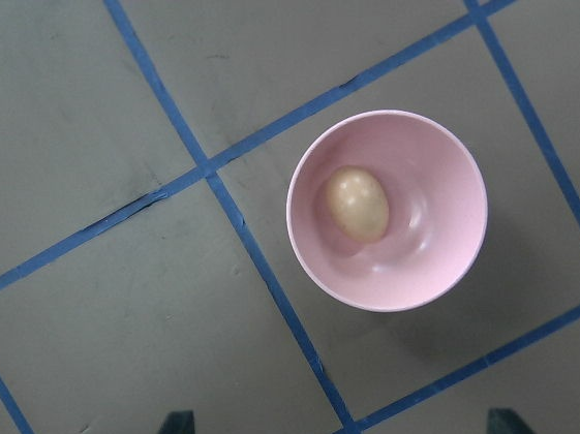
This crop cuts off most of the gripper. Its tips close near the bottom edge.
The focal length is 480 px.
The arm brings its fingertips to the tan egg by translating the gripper 2.7 centimeters to the right, 7.6 centimeters up and 18.7 centimeters forward.
